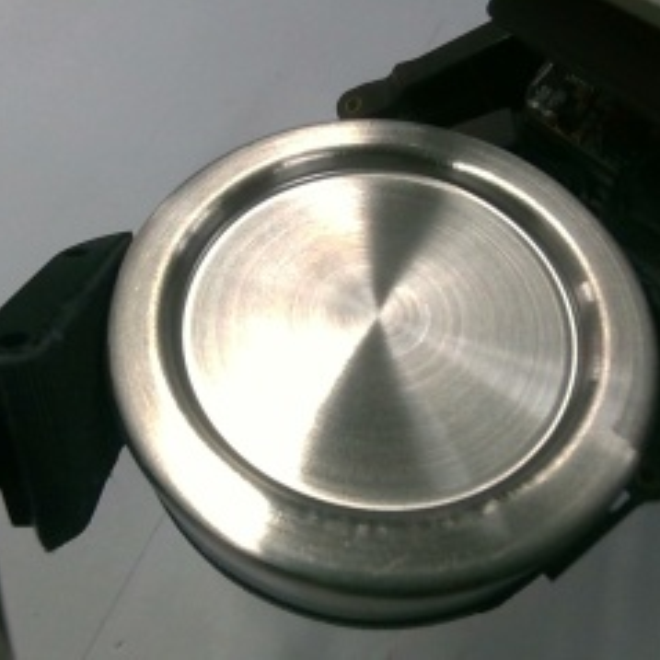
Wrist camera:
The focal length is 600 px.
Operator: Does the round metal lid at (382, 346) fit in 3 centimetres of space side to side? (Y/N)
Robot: N
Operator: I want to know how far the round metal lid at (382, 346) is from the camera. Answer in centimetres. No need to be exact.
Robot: about 8 centimetres
